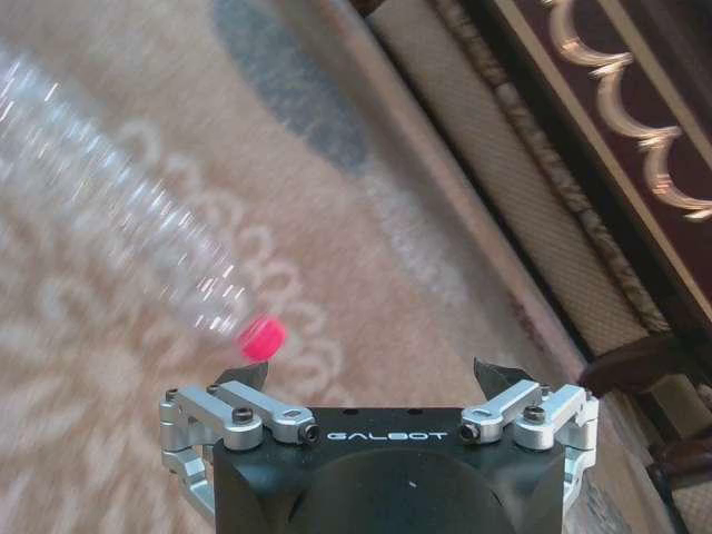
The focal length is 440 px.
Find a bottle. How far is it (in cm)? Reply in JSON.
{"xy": [62, 167], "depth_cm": 28.1}
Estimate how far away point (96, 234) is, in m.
0.275
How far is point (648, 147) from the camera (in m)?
0.547
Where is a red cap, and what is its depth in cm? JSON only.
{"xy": [263, 338], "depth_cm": 29.0}
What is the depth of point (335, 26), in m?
1.268
